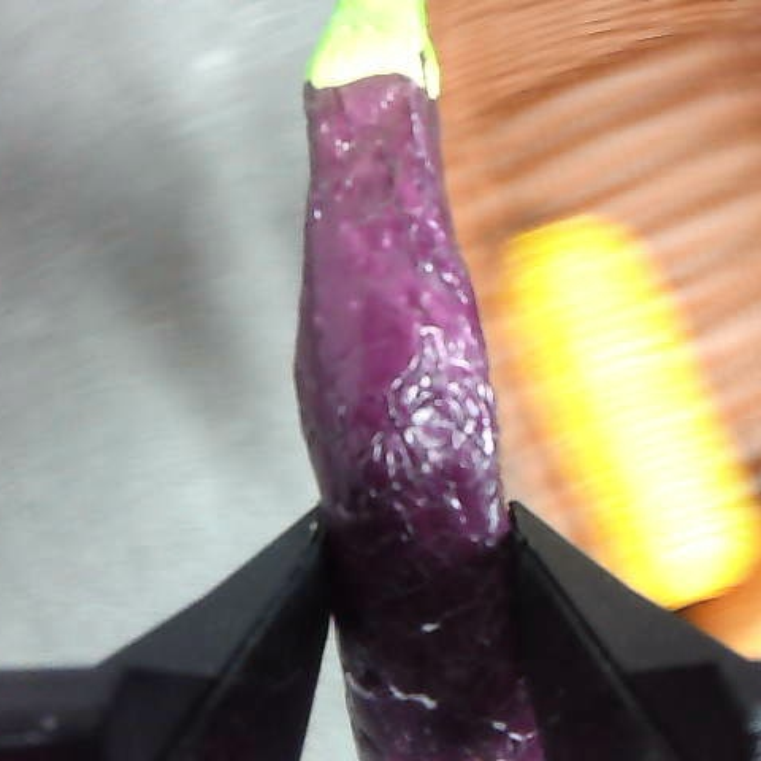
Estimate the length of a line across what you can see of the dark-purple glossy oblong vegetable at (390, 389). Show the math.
True size ≈ 2.9 cm
Opposite edges: (300, 403), (489, 374)
Size in the image = √((489 - 300)² + (403 - 374)²) = 191 px
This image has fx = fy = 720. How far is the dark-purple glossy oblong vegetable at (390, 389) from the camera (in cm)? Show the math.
Depth = focal length × true size / size in the image = 720 × 2.9 / 191 = 10.9 cm
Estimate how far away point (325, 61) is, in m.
0.119
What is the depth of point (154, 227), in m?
0.363
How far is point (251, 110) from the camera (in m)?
0.396
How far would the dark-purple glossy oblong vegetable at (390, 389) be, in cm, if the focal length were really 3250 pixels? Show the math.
Depth = focal length × true size / size in the image = 3250 × 2.9 / 191 = 49.3 cm
